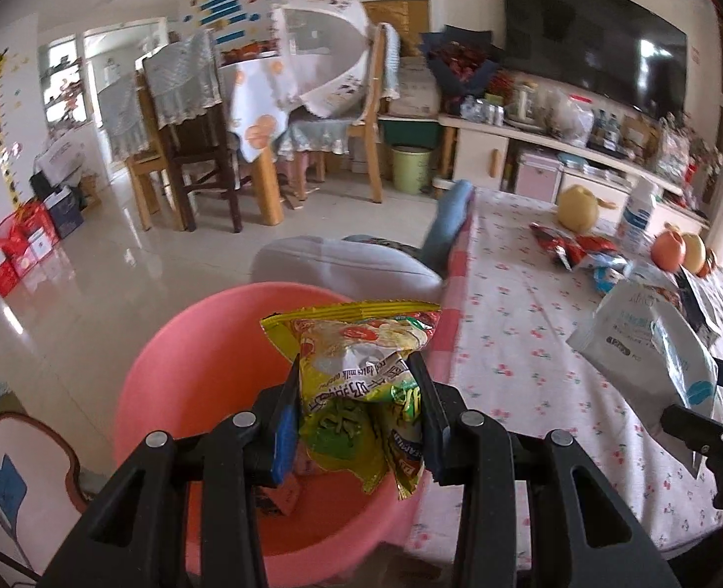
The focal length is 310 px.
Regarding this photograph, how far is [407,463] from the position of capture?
83 mm

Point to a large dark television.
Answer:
(591, 45)

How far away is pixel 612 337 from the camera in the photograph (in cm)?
13.2

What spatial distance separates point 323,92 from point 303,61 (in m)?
0.205

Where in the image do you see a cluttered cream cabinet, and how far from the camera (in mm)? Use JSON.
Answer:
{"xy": [487, 149], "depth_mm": 1241}

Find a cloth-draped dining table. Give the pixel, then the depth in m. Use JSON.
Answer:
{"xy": [259, 105], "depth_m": 0.993}

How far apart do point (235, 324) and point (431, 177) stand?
4.986ft

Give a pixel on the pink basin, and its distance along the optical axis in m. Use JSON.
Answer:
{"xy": [165, 358], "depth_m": 0.210}

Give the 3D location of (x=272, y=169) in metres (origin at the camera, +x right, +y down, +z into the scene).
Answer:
(-0.397, -0.550, 1.233)

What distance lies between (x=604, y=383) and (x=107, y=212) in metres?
3.031

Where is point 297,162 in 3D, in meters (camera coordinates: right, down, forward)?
(-0.344, -0.698, 1.491)

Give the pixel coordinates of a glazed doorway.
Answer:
(116, 50)

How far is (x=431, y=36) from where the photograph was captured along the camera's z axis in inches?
42.63

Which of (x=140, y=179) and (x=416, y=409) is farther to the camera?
(x=140, y=179)

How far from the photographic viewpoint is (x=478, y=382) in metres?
0.231

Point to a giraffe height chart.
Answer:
[2,110]

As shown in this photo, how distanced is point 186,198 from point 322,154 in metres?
0.844

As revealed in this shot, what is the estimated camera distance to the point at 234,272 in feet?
3.724

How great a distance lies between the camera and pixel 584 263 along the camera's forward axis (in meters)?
0.323

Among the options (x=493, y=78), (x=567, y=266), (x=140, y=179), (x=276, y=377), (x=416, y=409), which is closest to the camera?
(x=416, y=409)

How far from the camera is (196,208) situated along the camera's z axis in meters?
1.616

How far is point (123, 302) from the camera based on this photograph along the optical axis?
1033 mm

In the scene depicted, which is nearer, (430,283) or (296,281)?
(430,283)
